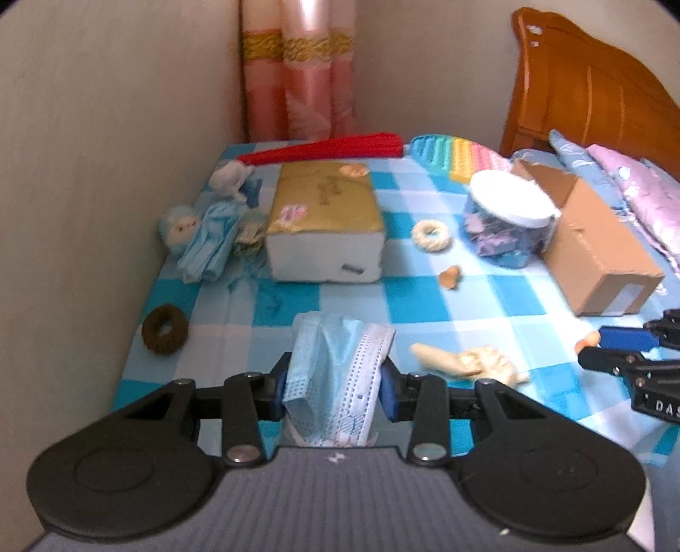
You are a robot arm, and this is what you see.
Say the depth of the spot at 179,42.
roughly 25.3 centimeters

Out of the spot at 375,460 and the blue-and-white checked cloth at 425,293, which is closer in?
the spot at 375,460

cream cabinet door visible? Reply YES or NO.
NO

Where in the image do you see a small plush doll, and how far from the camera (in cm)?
181,225, 28.0 centimeters

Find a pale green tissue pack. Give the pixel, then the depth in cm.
not visible

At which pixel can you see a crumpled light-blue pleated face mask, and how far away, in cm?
338,370, 12.9 centimeters

